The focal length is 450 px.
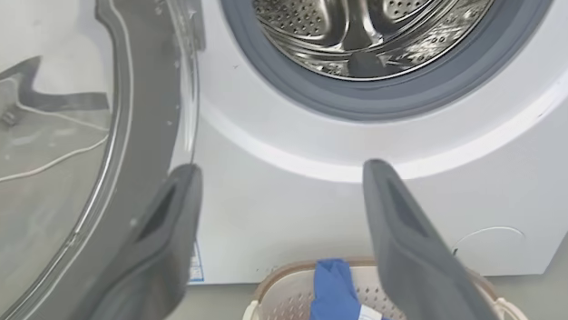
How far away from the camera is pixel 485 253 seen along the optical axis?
65.1 cm

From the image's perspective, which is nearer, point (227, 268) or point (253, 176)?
point (253, 176)

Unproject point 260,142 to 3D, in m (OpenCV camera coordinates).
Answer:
(-0.029, -0.022, 0.541)

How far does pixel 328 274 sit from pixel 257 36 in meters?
0.289

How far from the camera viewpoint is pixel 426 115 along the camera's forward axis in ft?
1.710

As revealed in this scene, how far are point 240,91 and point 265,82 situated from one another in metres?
0.030

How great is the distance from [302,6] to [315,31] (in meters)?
0.054

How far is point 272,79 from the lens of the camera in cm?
49.4

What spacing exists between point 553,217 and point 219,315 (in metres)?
0.502

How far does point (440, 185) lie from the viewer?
0.565 metres

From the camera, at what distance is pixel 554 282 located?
28.02 inches

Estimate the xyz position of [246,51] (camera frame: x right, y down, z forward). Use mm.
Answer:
(-41, -116, 474)

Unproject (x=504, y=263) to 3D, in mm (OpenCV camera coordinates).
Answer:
(334, 157, 669)

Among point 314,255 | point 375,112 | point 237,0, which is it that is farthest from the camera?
point 314,255

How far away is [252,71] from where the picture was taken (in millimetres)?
488

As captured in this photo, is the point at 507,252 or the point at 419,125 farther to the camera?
the point at 507,252

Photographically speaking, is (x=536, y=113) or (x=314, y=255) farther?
(x=314, y=255)

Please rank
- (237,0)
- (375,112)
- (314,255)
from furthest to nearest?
(314,255), (375,112), (237,0)

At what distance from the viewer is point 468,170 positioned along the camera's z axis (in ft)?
1.805

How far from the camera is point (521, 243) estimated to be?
2.099 ft

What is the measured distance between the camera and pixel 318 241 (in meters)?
0.629

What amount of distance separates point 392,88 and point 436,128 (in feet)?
0.240

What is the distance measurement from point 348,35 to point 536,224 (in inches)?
18.50
